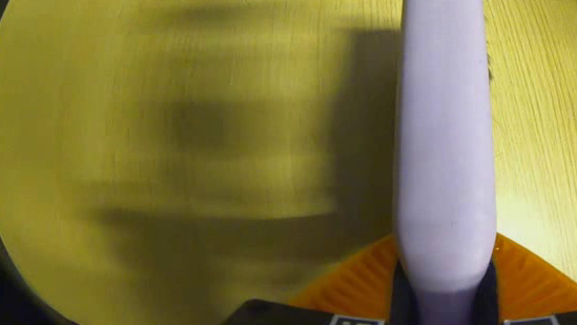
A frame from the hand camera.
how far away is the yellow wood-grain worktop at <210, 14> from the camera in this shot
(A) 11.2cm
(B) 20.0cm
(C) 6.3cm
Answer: (B)
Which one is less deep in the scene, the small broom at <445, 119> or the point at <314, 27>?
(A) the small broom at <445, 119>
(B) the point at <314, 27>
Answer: (A)
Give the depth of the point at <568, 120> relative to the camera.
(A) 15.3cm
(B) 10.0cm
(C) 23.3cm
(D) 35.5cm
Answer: (A)
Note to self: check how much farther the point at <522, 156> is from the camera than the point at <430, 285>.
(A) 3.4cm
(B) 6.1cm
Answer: (B)
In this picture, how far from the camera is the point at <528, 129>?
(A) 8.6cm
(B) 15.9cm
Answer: (B)
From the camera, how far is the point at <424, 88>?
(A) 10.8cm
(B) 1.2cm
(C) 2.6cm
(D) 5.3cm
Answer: (A)
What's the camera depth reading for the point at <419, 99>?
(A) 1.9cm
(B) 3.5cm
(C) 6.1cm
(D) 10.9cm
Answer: (D)
